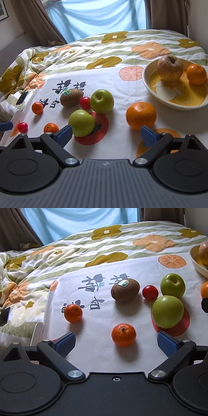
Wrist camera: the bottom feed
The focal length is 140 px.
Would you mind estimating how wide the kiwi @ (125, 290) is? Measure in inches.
1.7 in
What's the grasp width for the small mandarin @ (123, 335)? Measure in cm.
3.8 cm
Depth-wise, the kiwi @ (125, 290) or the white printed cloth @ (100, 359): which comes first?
the white printed cloth
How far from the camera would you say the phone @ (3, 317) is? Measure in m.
0.574 m
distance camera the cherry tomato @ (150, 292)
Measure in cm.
27.1 cm
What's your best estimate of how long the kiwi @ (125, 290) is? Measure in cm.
6.1 cm
